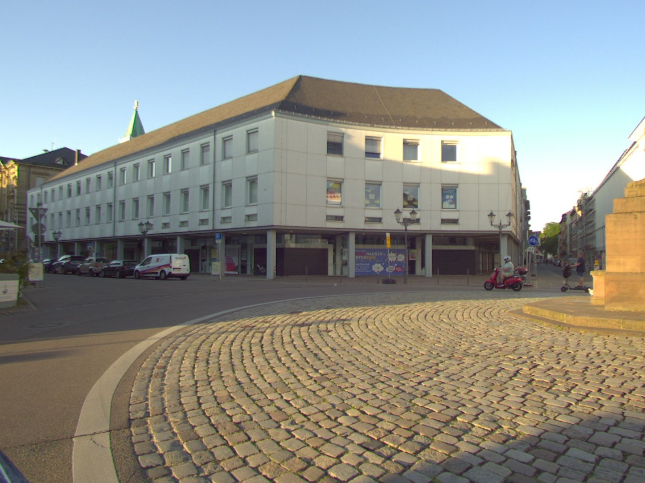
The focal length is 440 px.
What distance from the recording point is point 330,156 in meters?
33.7

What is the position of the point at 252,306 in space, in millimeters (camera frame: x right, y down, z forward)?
(-1999, 1801, 12914)

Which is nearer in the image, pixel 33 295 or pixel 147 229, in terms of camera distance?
pixel 33 295

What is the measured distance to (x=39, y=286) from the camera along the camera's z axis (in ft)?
77.5

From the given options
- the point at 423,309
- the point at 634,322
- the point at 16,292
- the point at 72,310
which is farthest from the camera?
the point at 16,292

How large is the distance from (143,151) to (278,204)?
2473cm

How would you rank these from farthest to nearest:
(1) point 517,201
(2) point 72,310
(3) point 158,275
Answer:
(1) point 517,201, (3) point 158,275, (2) point 72,310

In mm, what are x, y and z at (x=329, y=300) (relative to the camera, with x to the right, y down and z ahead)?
(245, 1827, 14250)

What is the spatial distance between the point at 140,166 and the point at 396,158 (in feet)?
86.9

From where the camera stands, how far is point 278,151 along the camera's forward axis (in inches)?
1247

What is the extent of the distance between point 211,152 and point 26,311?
2571 centimetres

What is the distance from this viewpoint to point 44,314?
12.2m

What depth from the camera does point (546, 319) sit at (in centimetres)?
816

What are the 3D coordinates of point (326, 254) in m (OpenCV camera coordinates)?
(0.40, 1.07, 36.42)

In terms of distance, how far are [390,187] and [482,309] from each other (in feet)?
82.0

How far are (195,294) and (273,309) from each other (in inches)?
316

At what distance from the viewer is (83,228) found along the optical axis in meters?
55.8

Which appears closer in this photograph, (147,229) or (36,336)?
(36,336)

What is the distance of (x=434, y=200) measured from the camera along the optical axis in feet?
115

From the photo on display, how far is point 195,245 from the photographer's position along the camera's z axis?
49.1 meters

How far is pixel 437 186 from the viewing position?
35140 mm

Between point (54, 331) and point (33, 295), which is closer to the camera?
point (54, 331)

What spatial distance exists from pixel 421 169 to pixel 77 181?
148 feet
